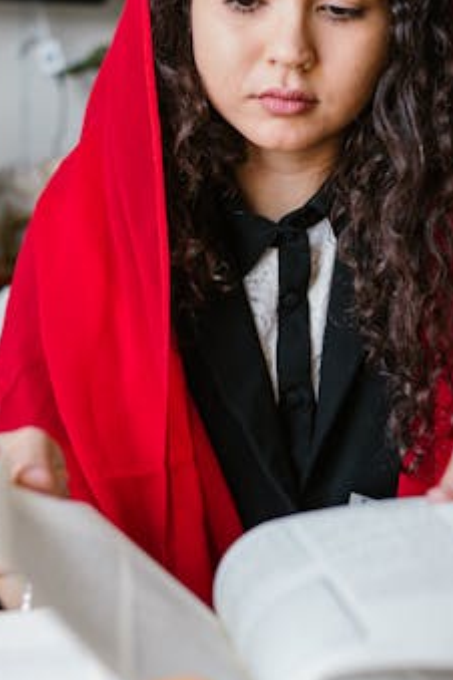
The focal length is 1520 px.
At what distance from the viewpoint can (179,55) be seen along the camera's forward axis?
1354 mm

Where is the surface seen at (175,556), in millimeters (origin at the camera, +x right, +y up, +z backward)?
(-43, -180, -1265)

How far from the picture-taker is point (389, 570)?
0.77 meters

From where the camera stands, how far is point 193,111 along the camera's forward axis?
1341 mm

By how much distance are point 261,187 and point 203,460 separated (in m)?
0.28

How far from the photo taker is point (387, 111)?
4.47 feet

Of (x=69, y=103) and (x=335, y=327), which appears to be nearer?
(x=335, y=327)

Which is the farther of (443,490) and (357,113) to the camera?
(357,113)

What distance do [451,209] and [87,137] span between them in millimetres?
335

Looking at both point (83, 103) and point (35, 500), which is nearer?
point (35, 500)

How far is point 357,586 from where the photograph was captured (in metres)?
0.76

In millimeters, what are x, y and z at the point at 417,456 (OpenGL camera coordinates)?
(165, -101, -1331)

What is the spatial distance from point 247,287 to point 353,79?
220 millimetres

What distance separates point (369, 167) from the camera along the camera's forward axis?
1385 millimetres

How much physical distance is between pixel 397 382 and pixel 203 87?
309 mm

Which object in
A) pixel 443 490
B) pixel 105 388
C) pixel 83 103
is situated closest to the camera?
pixel 443 490

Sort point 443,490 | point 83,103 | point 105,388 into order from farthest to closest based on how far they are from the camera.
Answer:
point 83,103
point 105,388
point 443,490

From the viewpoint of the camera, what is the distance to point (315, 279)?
1403 mm

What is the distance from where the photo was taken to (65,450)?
4.24 feet

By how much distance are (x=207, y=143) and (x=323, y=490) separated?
33cm

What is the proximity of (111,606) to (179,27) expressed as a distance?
72cm

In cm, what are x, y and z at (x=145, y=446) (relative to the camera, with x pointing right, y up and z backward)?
(-7, -9, -127)

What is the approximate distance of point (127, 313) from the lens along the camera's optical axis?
4.23 ft
